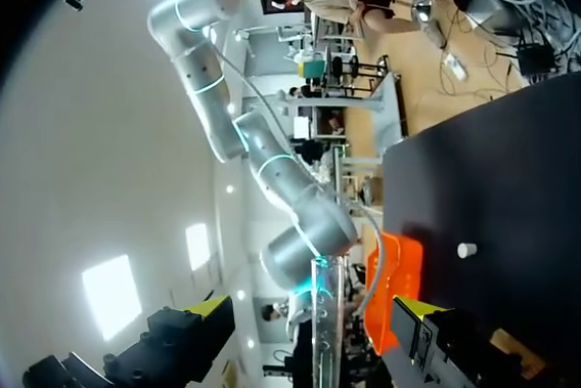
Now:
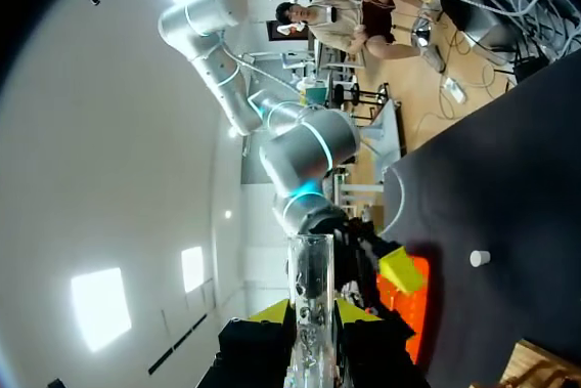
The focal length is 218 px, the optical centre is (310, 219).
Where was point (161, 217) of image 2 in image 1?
[163, 199]
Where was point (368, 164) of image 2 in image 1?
[369, 135]
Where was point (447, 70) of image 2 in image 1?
[448, 46]
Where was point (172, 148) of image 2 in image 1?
[170, 130]
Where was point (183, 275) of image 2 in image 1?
[189, 254]
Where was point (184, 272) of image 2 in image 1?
[190, 251]
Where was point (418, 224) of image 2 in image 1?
[413, 209]
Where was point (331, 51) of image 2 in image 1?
[329, 23]
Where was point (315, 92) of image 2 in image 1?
[313, 65]
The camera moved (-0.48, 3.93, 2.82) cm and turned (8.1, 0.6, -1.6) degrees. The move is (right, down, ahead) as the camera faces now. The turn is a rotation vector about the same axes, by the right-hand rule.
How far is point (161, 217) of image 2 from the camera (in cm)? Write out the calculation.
Match in image 1: (163, 199)
Lens distortion: too large to triangulate
Depth by eye ≈ 213.2 cm
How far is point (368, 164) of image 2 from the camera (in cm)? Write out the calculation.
Match in image 1: (369, 135)
Lens distortion: too large to triangulate
Depth by eye ≈ 319.0 cm
